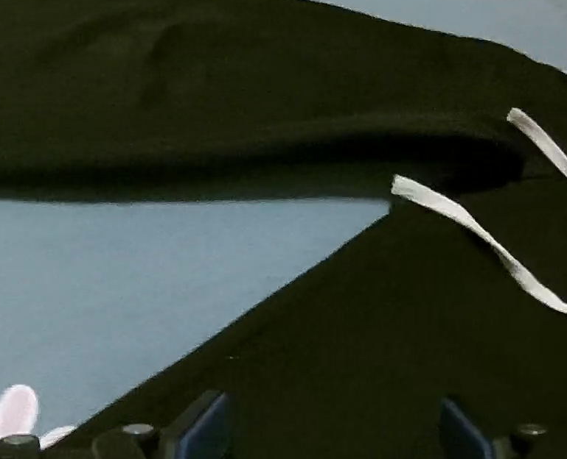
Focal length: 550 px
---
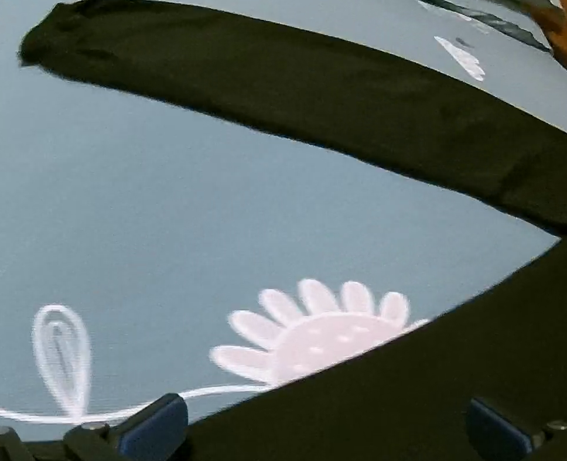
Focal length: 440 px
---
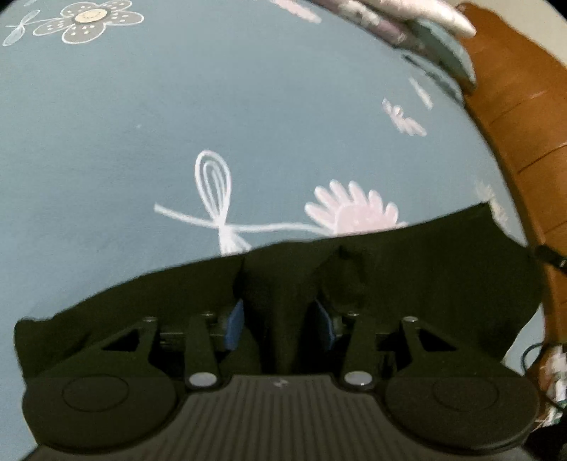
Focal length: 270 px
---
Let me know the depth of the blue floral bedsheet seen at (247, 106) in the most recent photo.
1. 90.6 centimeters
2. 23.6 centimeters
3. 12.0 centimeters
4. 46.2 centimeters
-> 2
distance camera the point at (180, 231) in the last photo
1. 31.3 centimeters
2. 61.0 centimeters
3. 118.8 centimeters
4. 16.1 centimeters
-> 4
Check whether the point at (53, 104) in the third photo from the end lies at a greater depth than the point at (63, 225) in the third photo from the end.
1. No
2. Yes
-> 2
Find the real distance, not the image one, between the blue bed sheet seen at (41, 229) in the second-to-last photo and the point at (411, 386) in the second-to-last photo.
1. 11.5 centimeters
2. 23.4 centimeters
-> 2
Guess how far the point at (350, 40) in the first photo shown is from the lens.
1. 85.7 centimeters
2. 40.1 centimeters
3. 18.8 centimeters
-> 2
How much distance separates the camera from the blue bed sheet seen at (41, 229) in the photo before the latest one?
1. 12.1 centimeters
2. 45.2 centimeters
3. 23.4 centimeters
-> 3
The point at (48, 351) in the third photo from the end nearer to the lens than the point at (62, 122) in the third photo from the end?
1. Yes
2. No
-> 1
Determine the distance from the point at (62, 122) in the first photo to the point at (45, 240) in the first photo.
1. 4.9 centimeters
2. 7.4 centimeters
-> 2
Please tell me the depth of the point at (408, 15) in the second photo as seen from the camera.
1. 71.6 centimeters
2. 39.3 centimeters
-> 1
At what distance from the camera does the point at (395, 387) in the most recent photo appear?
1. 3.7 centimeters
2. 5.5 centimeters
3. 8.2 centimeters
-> 2
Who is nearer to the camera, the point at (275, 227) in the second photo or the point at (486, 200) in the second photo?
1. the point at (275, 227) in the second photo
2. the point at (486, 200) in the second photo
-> 1
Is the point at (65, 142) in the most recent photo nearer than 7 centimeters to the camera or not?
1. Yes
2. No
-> 2
